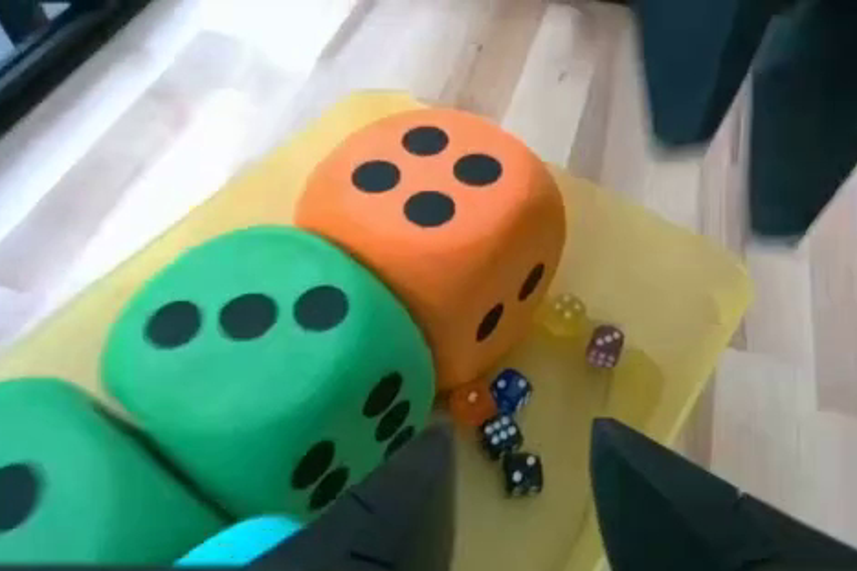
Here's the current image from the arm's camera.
[request] Out of the yellow tray and the orange die seen at (434, 195), which one is the farther away?
[reply] yellow tray
[request] Can the hand, opened 20 cm, get around the orange die seen at (434, 195)? (yes/no)
[reply] yes
[request] Say the depth of the small black die seen at (523, 461). I need it in centimeters. No need to be exact. Leave out the unit.
[reply] 22
